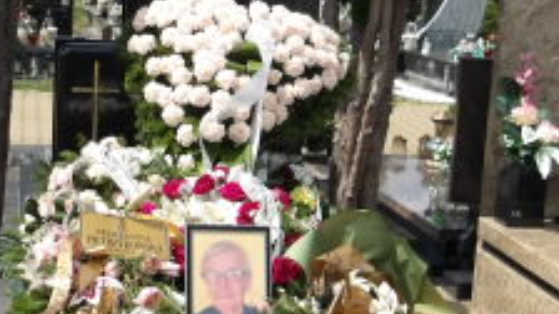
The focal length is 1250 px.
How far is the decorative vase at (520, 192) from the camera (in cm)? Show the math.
Endpoints: (520, 159), (520, 226)
Physical span ≈ 27.3 cm
Apparent span = 226 − 159 = 67 px
Depth = focal length × physical span / apparent span = 1250 × 27.3 / 67 = 509.3 cm
